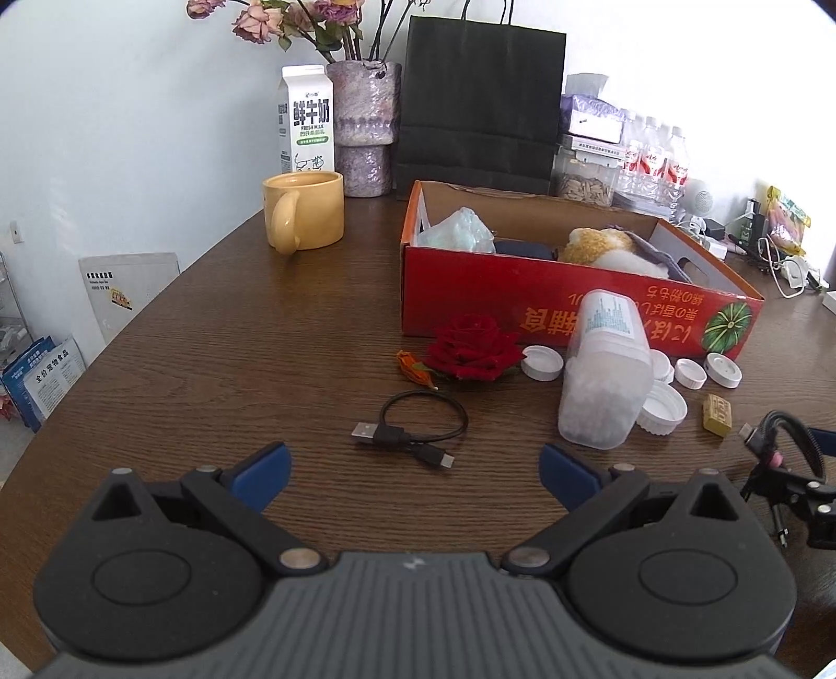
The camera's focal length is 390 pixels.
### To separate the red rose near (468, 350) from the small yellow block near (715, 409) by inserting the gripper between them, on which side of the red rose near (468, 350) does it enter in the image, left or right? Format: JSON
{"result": "right"}

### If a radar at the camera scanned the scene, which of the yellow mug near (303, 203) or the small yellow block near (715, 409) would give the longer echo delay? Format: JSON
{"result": "the yellow mug"}

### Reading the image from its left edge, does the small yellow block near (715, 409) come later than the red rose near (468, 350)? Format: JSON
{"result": "yes"}

